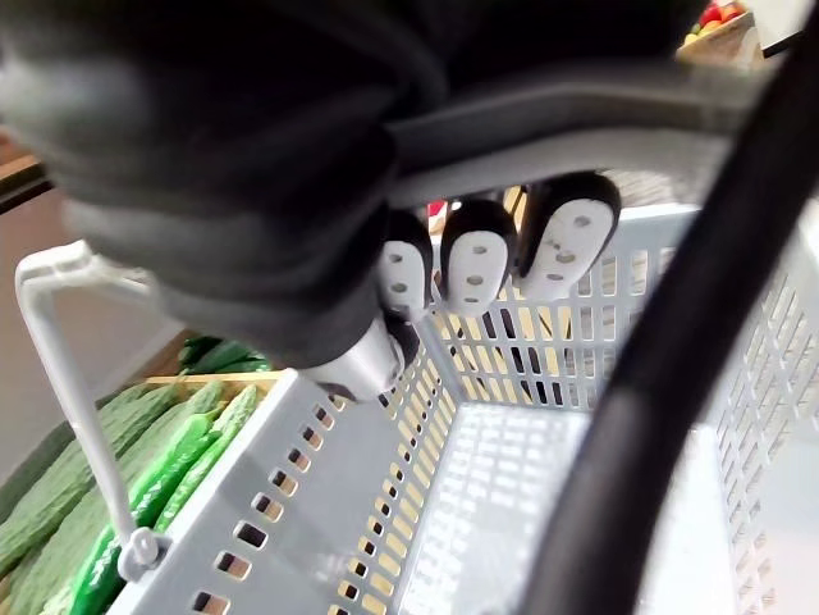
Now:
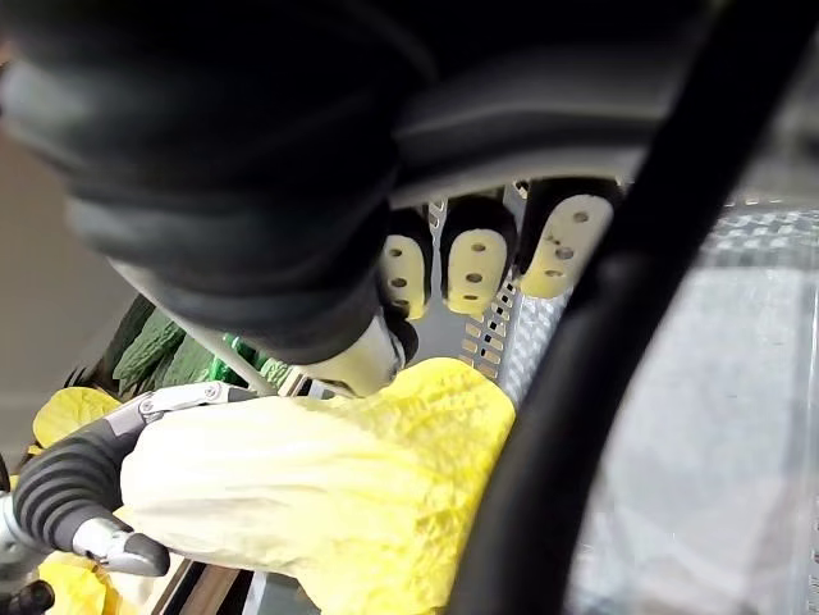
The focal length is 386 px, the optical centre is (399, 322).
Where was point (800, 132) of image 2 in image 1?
out of view
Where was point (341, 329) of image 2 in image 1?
on the gripper
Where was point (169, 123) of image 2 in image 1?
on the gripper
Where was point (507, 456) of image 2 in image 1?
on the gripper
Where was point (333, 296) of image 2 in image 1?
on the gripper
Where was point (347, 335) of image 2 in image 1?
on the gripper
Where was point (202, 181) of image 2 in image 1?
on the gripper
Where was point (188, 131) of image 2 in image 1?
on the gripper
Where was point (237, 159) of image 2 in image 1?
on the gripper
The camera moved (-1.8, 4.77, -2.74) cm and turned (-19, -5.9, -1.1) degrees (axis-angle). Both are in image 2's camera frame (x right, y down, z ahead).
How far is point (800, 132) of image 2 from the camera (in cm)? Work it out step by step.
In image 1: out of view, so can't triangulate
Estimated depth ≈ 5.5 cm
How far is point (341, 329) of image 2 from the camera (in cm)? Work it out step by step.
In image 1: it moves with the camera, so can't triangulate
Estimated depth ≈ 8.2 cm
